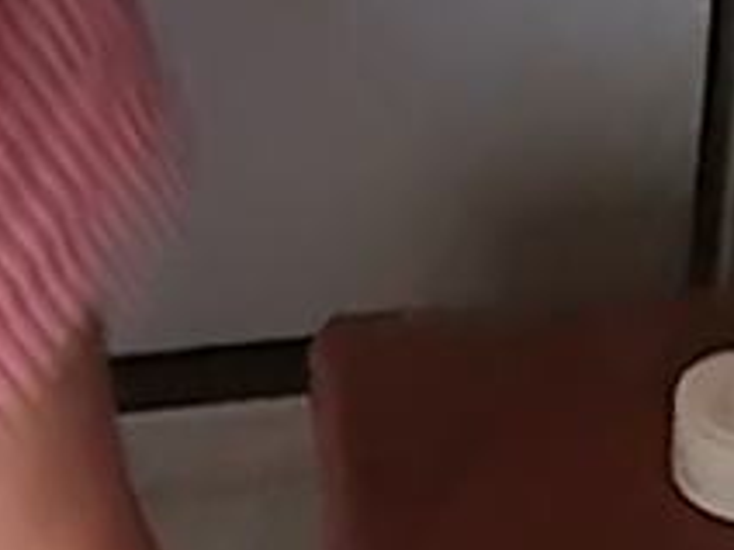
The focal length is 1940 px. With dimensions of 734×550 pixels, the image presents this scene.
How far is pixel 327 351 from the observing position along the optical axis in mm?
1045

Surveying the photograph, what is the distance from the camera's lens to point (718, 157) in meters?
1.637

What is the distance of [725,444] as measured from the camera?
91.1 cm

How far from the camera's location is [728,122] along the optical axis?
5.337ft

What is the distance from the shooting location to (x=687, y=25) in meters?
1.655

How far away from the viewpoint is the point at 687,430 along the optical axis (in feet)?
3.074

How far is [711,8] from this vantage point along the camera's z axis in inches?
63.91

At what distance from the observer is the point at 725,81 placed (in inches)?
64.02

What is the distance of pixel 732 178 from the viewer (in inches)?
64.18

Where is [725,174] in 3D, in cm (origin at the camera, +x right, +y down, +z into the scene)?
(30.5, -8.5, 163.1)
